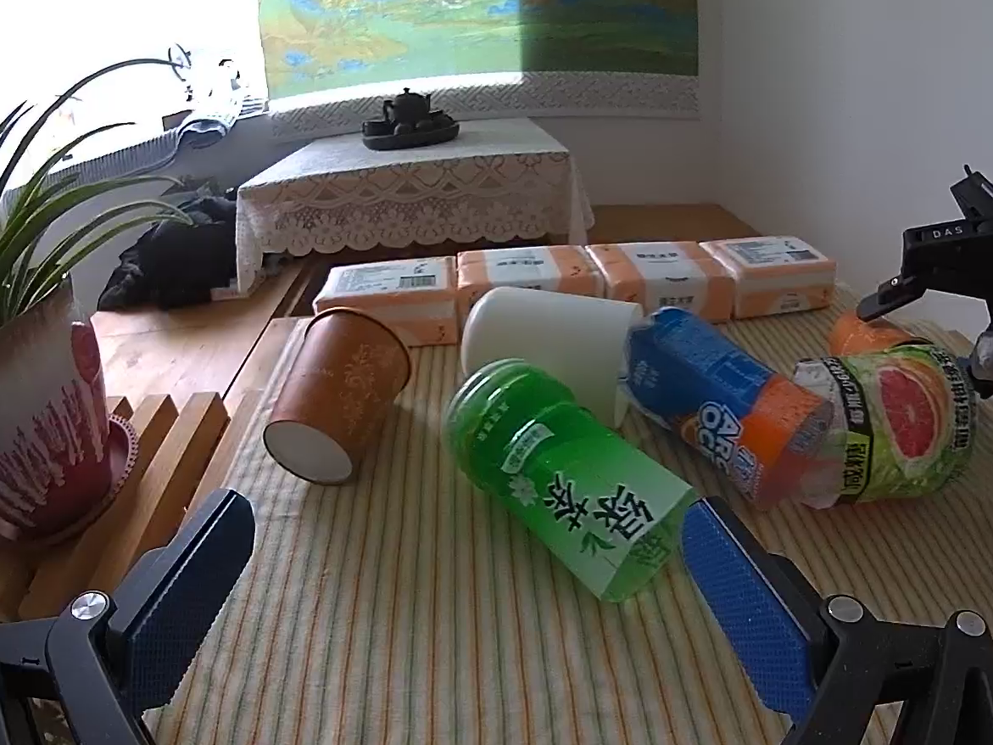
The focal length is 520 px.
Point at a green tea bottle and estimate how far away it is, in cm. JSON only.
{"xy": [569, 476], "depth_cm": 20.5}
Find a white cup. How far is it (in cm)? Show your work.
Position in the image: (543, 340)
Edges: (462, 337), (625, 366)
Span in the image = √((625 - 462)² + (366 - 337)²) = 166 px
Actual span ≈ 9.7 cm
Distance from the camera = focal length × actual span / span in the image = 520 × 9.7 / 166 = 30.4 cm
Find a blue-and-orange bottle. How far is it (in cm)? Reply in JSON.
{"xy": [722, 408], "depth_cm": 24.2}
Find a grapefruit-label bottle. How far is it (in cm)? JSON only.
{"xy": [900, 425], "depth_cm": 18.6}
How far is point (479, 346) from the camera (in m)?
0.307
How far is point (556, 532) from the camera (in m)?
0.205
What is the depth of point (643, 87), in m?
1.574
